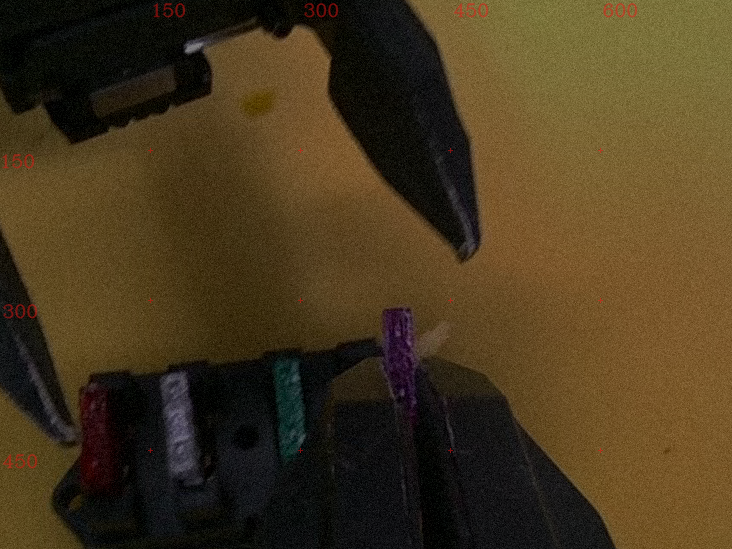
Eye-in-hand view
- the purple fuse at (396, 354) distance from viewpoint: 4 inches
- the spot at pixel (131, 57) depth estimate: 5 inches
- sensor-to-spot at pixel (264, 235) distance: 7 inches
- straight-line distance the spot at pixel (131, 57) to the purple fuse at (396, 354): 3 inches
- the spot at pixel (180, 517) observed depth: 5 inches
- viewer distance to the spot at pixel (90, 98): 5 inches
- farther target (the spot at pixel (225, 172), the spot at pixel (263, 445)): the spot at pixel (225, 172)
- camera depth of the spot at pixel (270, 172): 8 inches
